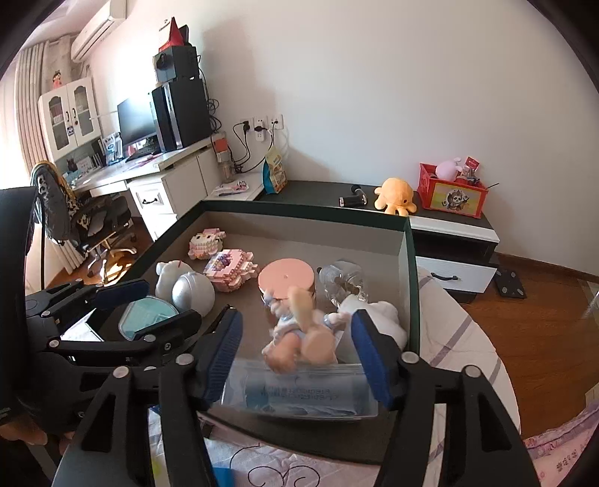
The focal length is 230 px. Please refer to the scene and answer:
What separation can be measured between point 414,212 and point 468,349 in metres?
0.893

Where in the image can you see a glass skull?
(343, 281)

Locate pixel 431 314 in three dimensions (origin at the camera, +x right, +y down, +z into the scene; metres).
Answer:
(0.136, 0.057, 0.198)

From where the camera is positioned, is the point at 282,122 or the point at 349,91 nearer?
the point at 349,91

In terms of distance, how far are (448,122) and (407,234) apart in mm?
1085

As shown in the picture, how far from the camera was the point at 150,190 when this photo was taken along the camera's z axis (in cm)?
90.2

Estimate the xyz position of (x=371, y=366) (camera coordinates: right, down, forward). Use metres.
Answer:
(0.031, 0.044, 0.083)

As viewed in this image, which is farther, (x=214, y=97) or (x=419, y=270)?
(x=214, y=97)

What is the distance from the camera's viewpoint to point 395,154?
3.381 feet

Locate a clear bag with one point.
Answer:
(300, 393)

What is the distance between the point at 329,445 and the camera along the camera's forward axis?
0.121 m

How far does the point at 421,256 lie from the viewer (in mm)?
892

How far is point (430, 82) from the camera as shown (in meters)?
0.722

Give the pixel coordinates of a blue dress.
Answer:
(300, 326)

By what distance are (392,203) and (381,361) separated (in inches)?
37.63

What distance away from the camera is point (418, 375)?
2.50 inches

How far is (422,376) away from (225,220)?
30.6 centimetres

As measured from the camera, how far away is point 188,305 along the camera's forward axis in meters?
0.196

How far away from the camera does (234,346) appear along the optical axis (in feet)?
0.327

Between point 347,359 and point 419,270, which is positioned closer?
point 347,359
